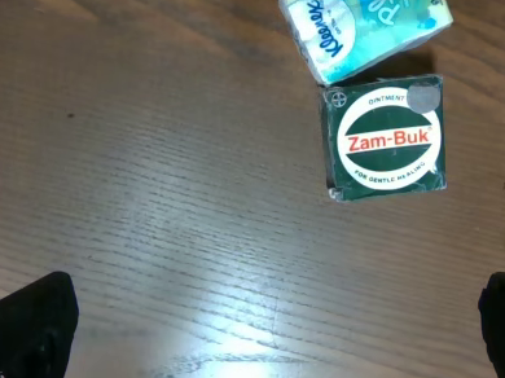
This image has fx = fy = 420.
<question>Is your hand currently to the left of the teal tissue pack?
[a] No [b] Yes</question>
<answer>b</answer>
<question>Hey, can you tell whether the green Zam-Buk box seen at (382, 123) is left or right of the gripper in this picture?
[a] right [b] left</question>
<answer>a</answer>
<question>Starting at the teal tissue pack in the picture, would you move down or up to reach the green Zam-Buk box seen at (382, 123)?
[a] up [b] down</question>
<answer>b</answer>
